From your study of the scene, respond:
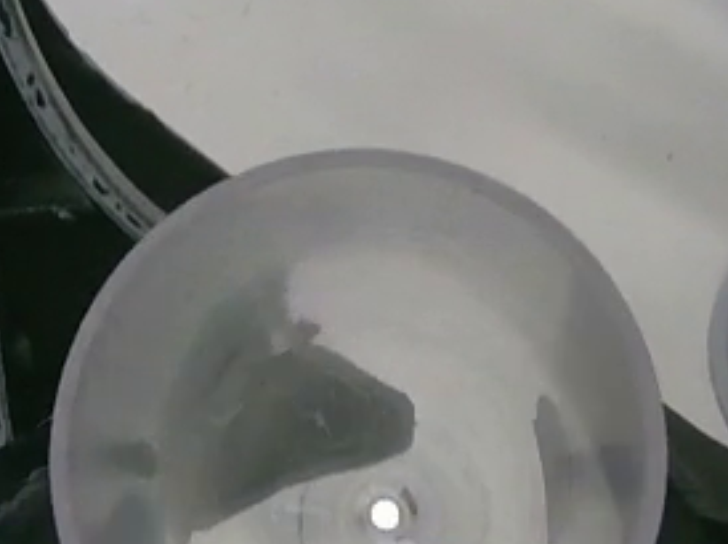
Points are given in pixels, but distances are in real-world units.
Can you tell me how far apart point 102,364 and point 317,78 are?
0.414 metres

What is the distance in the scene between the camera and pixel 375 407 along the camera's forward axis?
0.111 m

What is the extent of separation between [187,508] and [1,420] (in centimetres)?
6.4

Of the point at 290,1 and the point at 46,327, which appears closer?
the point at 46,327

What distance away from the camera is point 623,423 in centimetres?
9.3

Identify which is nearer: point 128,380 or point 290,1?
point 128,380

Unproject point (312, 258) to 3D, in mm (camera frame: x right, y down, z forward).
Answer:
(-5, -1, 103)

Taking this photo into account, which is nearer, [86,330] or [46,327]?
[86,330]

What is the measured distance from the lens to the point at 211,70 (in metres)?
0.508

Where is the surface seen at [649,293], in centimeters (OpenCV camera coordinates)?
(11.9, 0.9, 42.8)

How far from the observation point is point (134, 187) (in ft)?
0.508

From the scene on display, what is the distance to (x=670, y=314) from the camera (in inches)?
16.63

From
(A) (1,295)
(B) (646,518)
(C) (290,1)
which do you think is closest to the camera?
(B) (646,518)

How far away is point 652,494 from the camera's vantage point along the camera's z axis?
0.090 meters

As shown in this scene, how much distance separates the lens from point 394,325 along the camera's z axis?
4.23 inches

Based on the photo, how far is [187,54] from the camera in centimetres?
51.3

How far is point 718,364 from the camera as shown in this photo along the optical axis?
0.406 m

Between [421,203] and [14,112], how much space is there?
7.6cm

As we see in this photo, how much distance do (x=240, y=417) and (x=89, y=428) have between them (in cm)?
1.8

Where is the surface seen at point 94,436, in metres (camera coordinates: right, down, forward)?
(-0.025, 0.015, 0.095)

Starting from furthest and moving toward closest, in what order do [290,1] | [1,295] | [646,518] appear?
[290,1] → [1,295] → [646,518]
